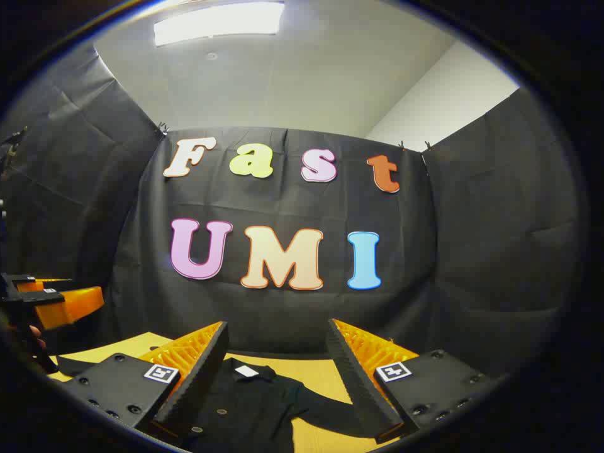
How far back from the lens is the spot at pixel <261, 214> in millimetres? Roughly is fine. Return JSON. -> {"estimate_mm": 916}
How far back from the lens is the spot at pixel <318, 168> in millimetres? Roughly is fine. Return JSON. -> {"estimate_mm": 1089}
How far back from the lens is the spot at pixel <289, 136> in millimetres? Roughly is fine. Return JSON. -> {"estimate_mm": 1157}
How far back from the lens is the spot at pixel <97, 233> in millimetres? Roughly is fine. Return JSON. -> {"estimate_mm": 588}
